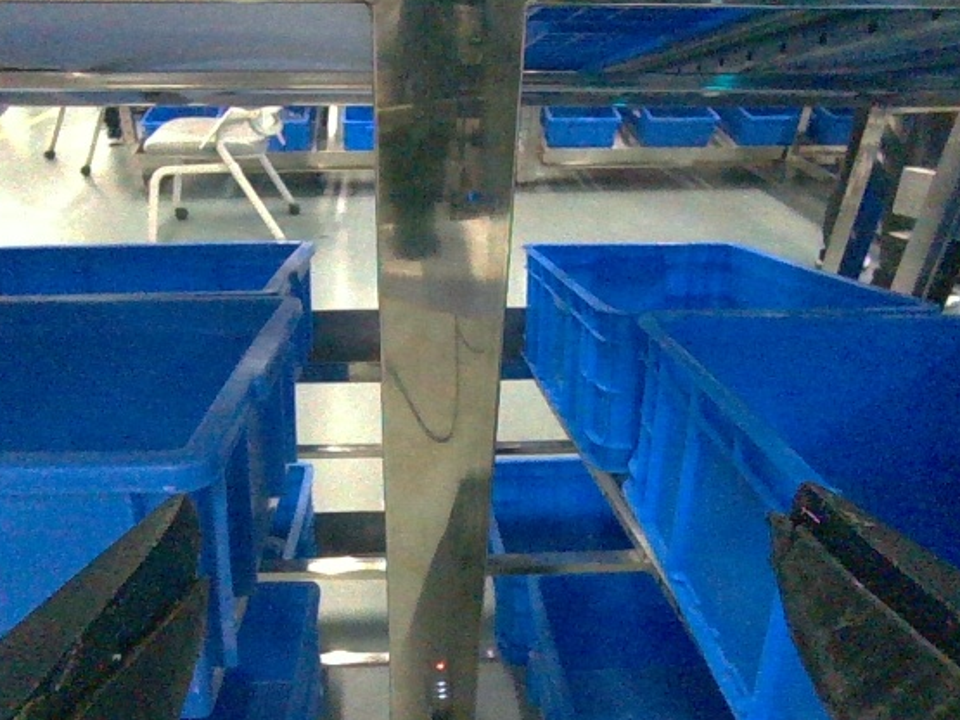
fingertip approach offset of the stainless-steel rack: 5 inches
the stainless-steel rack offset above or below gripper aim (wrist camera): 2 inches up
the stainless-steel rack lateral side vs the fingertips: Left
